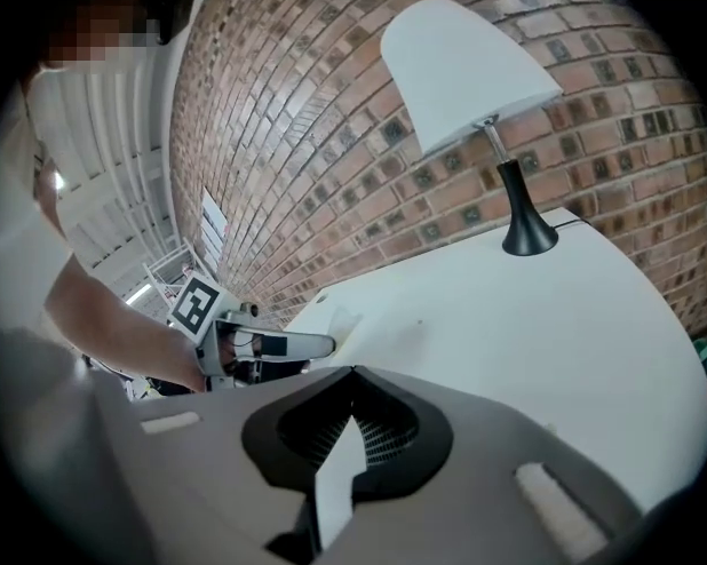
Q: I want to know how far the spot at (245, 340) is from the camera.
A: Roughly 155 mm.
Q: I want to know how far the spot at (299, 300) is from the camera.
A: Roughly 955 mm.
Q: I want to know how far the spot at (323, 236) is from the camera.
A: Roughly 580 mm.
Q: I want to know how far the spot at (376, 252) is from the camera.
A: Roughly 513 mm.
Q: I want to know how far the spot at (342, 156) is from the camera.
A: Roughly 382 mm.
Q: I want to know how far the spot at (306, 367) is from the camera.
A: Roughly 196 mm.
